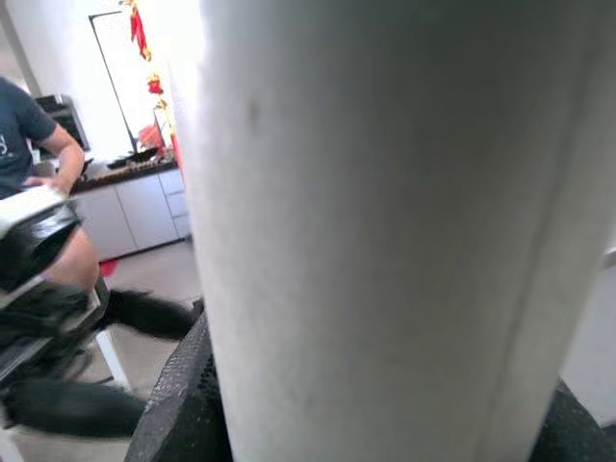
Please estimate how far pixel (549, 88) lies from the leg at (385, 232). Tell me briefly.
=> The straight-line distance between pixel (549, 88) and the leg at (385, 232) is 24 mm.
What distance is the leg at (385, 232) from the camera at? Tell me briefly.
=> Measured from the camera, the leg at (385, 232) is 47 mm away.
Which one's further back, pixel (477, 353) or pixel (45, 361)? Tell me briefly.
=> Comparing pixel (45, 361) and pixel (477, 353), the more distant object is pixel (45, 361).
